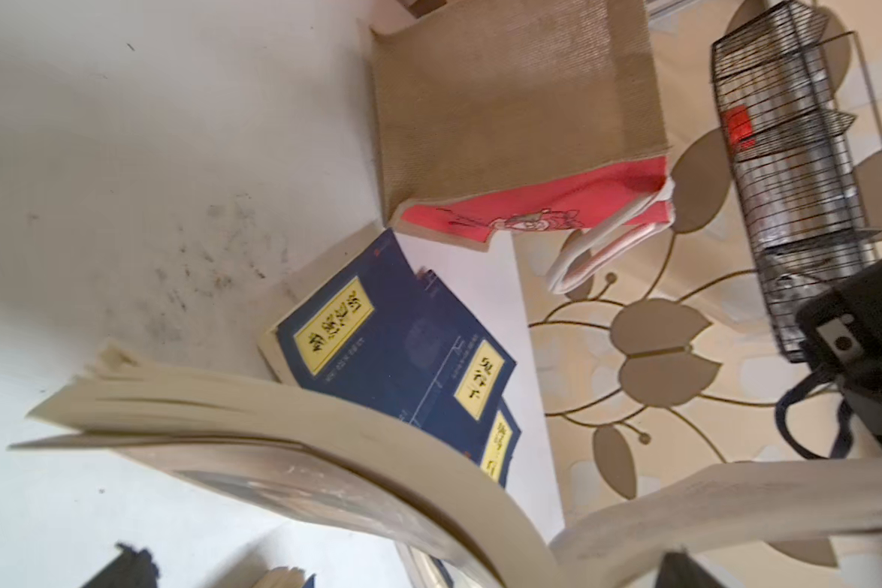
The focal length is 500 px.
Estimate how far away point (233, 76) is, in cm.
34.5
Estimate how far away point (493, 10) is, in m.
0.43
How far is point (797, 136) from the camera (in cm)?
60.4
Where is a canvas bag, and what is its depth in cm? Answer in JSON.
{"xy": [515, 86], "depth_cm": 43.3}
